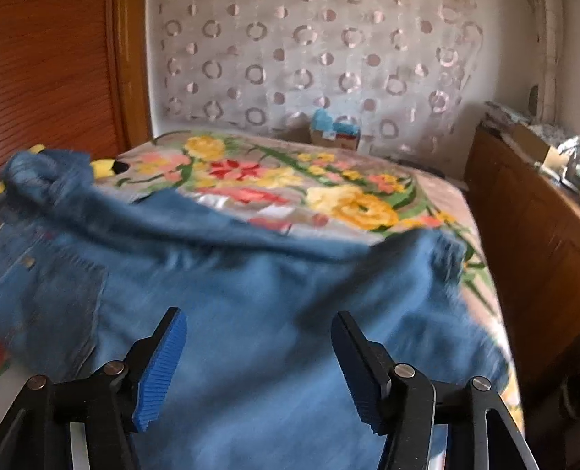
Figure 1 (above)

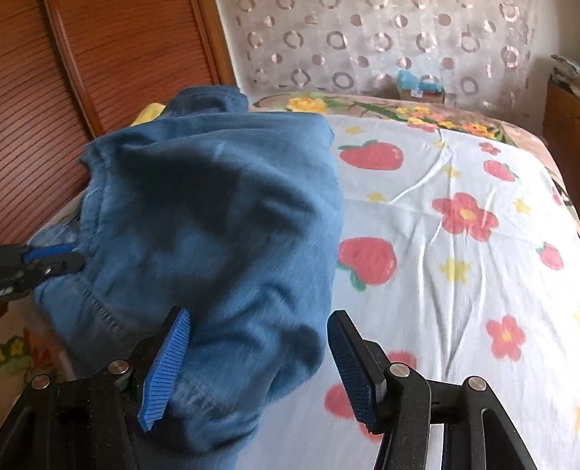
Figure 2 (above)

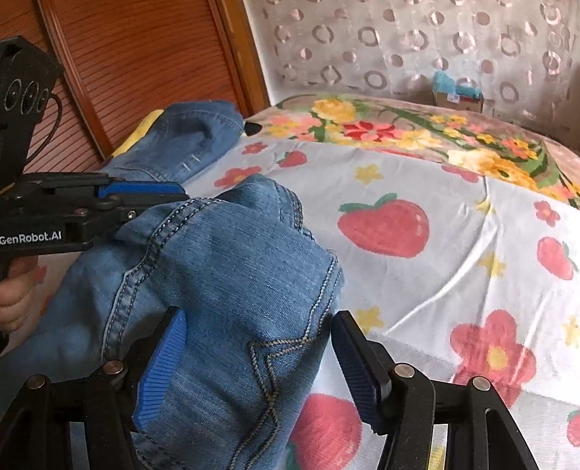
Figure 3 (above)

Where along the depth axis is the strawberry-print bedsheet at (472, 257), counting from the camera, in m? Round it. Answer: The z-distance from the camera to the strawberry-print bedsheet at (472, 257) is 0.2 m.
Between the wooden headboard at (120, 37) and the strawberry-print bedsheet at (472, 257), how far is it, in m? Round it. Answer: Going straight from the strawberry-print bedsheet at (472, 257) to the wooden headboard at (120, 37) covers 1.0 m.
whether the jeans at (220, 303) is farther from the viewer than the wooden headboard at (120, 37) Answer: no
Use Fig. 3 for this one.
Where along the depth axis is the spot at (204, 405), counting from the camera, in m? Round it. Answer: The camera is separated from the spot at (204, 405) by 0.1 m.
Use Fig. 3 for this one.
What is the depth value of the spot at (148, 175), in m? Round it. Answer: The image puts the spot at (148, 175) at a depth of 0.3 m.
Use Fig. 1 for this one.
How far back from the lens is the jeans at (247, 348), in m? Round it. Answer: The image puts the jeans at (247, 348) at a depth of 0.2 m.
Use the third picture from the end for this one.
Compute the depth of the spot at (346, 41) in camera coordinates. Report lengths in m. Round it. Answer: The spot at (346, 41) appears at a camera distance of 1.5 m.
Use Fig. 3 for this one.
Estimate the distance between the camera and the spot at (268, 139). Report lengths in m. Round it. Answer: In camera coordinates, the spot at (268, 139) has a depth of 0.4 m.
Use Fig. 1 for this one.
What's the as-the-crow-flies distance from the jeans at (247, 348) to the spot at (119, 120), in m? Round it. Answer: Straight-line distance, the jeans at (247, 348) to the spot at (119, 120): 1.3 m.
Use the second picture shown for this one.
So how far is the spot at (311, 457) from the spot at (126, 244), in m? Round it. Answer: Taking depth into account, the spot at (311, 457) and the spot at (126, 244) are 0.2 m apart.
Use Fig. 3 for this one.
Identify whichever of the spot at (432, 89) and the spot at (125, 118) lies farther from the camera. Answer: Comparing the spot at (432, 89) with the spot at (125, 118), the object at greater depth is the spot at (432, 89).
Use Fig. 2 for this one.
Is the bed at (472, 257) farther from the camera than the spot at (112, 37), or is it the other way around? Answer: Between the spot at (112, 37) and the bed at (472, 257), the one that lies farther from the camera is the spot at (112, 37).
